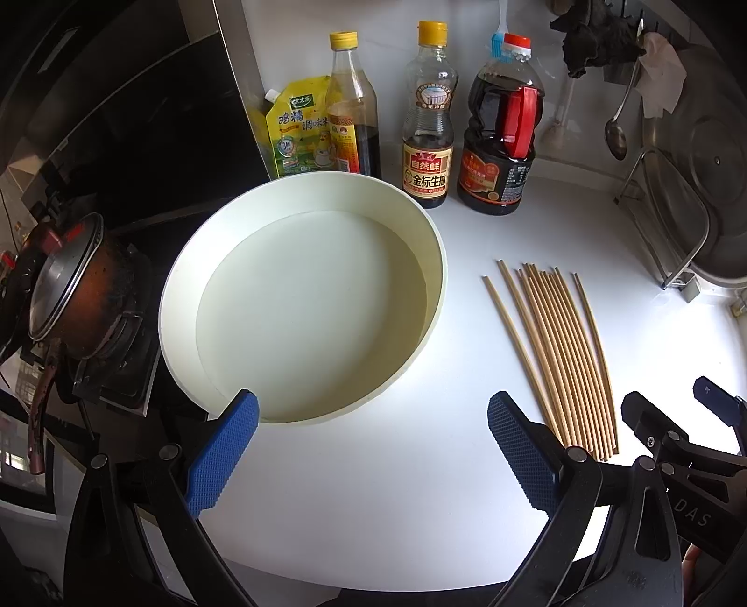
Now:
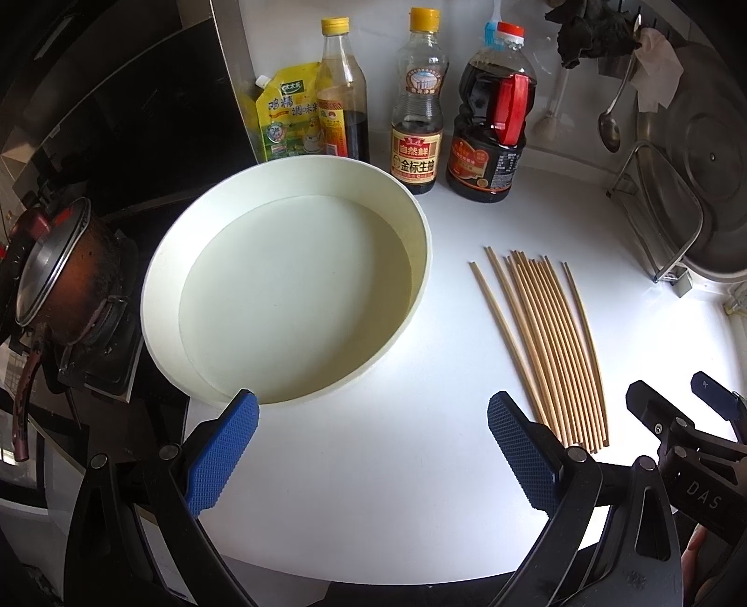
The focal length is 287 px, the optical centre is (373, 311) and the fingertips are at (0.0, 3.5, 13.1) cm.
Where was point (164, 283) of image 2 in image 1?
[181, 298]
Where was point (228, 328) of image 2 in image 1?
[245, 343]
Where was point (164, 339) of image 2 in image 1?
[181, 353]
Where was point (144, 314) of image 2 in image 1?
[161, 329]
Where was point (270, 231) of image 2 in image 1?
[285, 246]
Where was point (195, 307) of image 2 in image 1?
[213, 322]
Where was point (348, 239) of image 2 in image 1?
[363, 255]
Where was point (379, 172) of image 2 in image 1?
[391, 188]
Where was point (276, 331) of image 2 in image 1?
[294, 347]
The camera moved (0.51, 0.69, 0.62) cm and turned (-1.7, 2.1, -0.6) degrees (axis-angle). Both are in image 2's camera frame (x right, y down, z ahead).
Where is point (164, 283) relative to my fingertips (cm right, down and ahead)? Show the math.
In image 1: (181, 298)
Lens distortion: too large to triangulate
Depth by eye: about 25.4 cm
Right of the camera: about -23.1 cm
Down from the camera: about -3.2 cm
Offset = (right, down, depth) - fingertips = (-23.1, -3.2, 25.4) - (0.0, 3.5, 13.1) = (-23.1, -6.7, 12.3) cm
Between the fingers? no
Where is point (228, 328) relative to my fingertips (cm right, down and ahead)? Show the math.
In image 1: (245, 343)
Lens distortion: small
Without the rotation = (245, 343) rotated by (1.7, -2.1, 0.6) degrees = (232, 333)
Parallax in y = 333 - 328 = 5 px, too small to triangulate
Depth by eye: about 26.2 cm
Right of the camera: about -14.7 cm
Down from the camera: about 1.6 cm
Offset = (right, down, depth) - fingertips = (-14.7, 1.6, 26.2) - (0.0, 3.5, 13.1) = (-14.7, -1.9, 13.1) cm
Between the fingers? no
